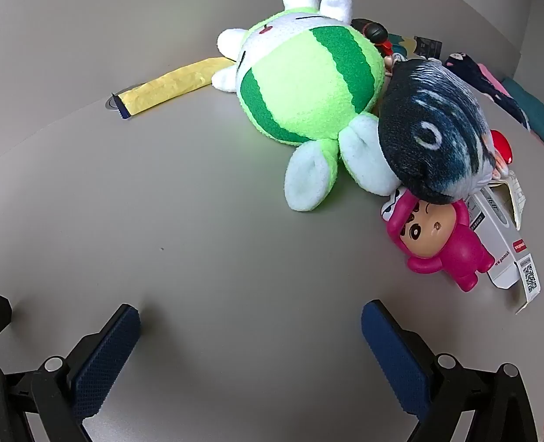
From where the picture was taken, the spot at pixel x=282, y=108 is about 15.1 centimeters away.
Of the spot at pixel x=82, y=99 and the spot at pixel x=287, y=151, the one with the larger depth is the spot at pixel x=82, y=99.
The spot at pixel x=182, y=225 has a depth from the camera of 14.1 centimeters.
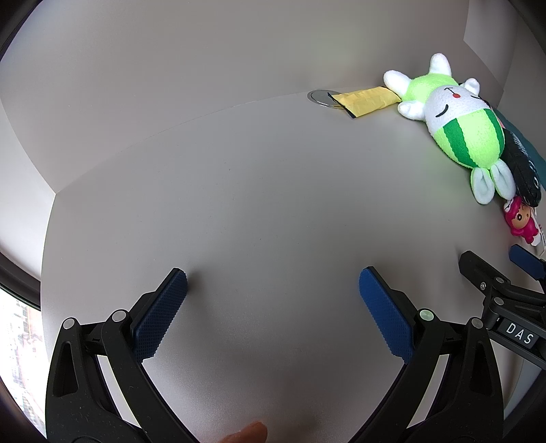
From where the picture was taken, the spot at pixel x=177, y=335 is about 10.0 centimeters away.
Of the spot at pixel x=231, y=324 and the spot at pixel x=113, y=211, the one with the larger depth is the spot at pixel x=113, y=211.
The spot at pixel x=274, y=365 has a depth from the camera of 9.2 centimeters.
